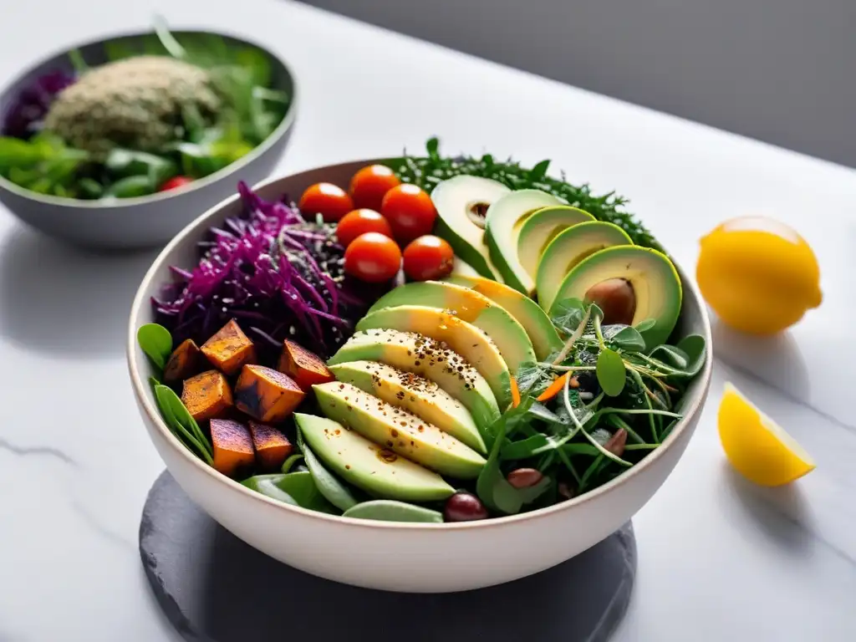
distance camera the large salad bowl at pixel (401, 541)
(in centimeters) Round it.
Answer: 58 centimeters.
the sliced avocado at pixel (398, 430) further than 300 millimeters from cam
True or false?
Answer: True.
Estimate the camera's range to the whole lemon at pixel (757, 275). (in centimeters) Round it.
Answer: 78 centimeters.
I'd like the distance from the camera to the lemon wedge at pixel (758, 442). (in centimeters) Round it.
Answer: 71 centimeters.
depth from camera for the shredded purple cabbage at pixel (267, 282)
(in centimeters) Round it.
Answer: 73 centimeters.
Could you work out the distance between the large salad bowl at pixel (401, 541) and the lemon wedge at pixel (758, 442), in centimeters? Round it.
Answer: 23 centimeters.
